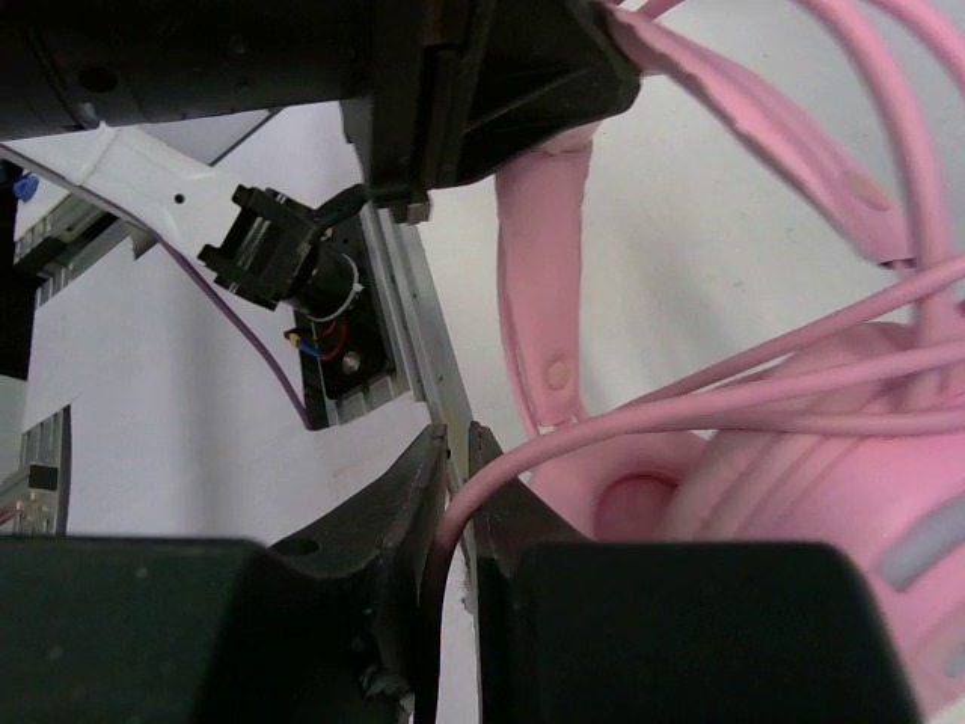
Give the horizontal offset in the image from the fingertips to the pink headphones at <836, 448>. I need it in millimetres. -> My estimate is 76mm to the right.
